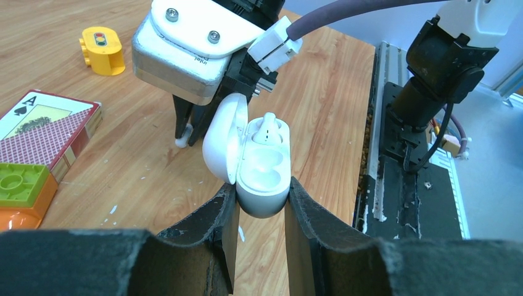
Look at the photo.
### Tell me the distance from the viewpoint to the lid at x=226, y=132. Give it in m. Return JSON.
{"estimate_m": 0.111}

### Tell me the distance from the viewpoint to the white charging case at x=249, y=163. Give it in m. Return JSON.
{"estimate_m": 0.118}

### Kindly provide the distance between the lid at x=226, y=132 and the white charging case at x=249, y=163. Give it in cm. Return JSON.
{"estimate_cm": 1.8}

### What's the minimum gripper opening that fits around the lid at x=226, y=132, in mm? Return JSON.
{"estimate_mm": 16}

